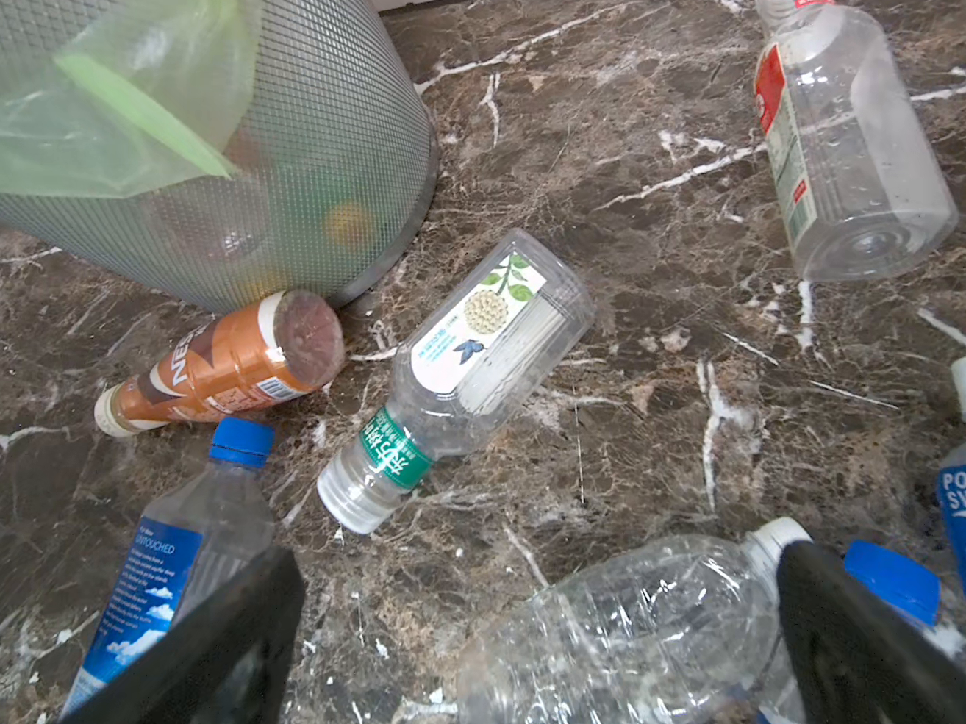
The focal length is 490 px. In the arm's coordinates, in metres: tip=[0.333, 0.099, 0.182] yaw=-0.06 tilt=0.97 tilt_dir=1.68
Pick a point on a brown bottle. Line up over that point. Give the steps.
Brown bottle: at (267, 353)
Going straight down, the gripper lands at: (614, 565)
Gap right in the picture ≈ -0.173 m
Gap up in the picture ≈ 0.096 m
Picture right, in the arm's axes = (cos(yaw), sin(yaw)) = (cos(-0.06), sin(-0.06)) = (0.998, -0.060)
Picture up, in the arm's axes = (-sin(yaw), cos(yaw)) = (0.060, 0.998)
Move = gap right × picture right + gap up × picture up = -0.173 × (0.998, -0.060) + 0.096 × (0.060, 0.998) = (-0.167, 0.106) m
New position = tip + move = (0.333, 0.099) + (-0.167, 0.106) = (0.166, 0.205) m
Length of the move = √((-0.167)² + 0.106²) = 0.198 m
Lined up already (within 0.02 m)? 0.198 ≥ 0.02, so no
